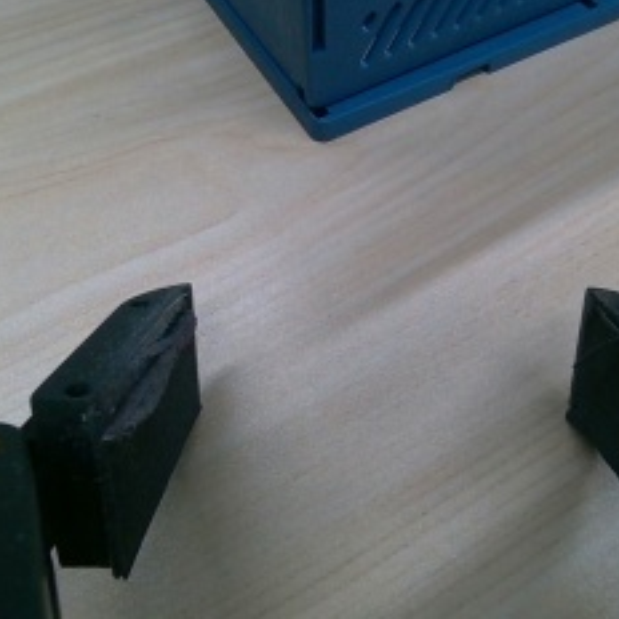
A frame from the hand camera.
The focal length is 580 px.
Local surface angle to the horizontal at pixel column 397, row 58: 88 degrees
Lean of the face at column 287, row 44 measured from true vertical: 1 degree
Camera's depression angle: 61 degrees
